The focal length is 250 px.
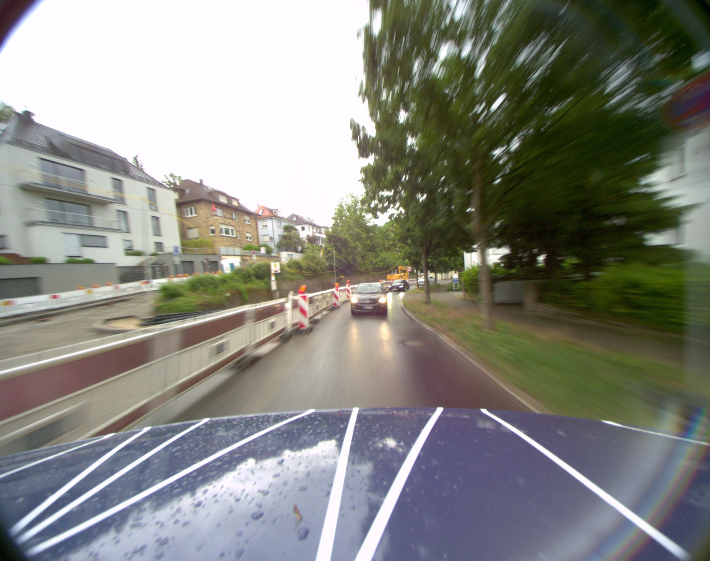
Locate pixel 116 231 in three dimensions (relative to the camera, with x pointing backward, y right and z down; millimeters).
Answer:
(-23419, -22550, -4867)

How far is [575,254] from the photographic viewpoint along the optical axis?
7.50 metres

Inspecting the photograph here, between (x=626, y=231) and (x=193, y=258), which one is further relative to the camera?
(x=193, y=258)

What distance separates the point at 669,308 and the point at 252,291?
21.4 m

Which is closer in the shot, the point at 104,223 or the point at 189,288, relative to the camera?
the point at 189,288

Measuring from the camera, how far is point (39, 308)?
1573 centimetres

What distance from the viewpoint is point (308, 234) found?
213 ft

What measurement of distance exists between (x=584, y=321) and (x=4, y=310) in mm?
27345

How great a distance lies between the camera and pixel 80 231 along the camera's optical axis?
2098 centimetres

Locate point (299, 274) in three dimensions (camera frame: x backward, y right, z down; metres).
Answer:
(-29.95, -6.79, -1.11)

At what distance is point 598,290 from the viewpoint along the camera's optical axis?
22.4ft

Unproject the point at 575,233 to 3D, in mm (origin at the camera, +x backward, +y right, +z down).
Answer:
(-7084, 6230, -1402)

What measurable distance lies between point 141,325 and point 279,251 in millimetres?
37679

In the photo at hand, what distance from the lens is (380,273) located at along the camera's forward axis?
52.6 metres

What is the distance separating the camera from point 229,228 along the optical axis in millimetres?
37972

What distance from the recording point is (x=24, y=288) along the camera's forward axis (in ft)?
54.2

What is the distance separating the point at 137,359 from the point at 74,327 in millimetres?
15888

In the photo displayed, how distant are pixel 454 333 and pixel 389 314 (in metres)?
5.38

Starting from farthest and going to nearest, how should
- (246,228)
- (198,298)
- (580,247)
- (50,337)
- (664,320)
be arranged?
1. (246,228)
2. (198,298)
3. (50,337)
4. (580,247)
5. (664,320)

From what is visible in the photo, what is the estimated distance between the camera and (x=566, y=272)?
12703mm

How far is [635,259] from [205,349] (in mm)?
10518

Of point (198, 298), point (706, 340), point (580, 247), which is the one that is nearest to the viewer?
point (706, 340)

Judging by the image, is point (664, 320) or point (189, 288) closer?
point (664, 320)
